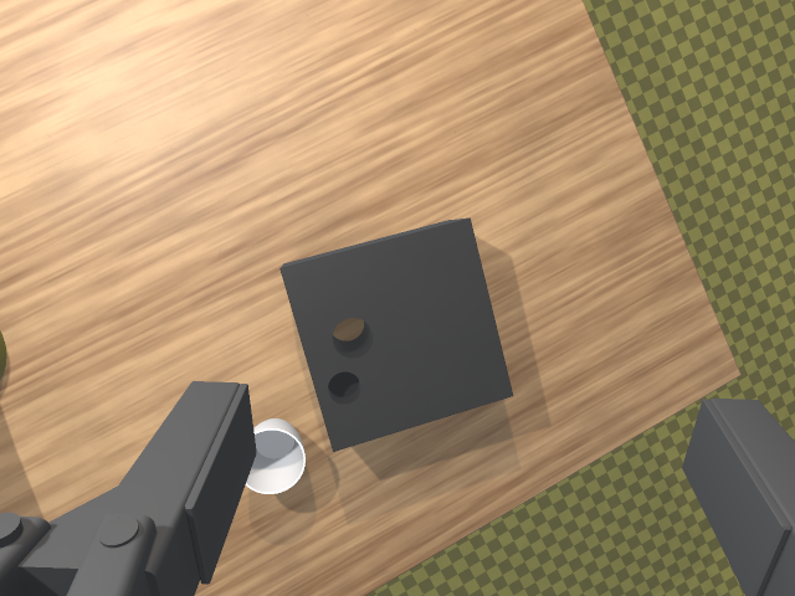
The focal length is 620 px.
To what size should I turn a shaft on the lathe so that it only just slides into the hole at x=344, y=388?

2 cm

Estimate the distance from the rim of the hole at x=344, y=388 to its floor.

2 cm

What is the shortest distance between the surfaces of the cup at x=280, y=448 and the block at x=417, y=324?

2 cm

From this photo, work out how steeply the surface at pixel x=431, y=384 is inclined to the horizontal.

0°

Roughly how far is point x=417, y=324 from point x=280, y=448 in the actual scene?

17 cm

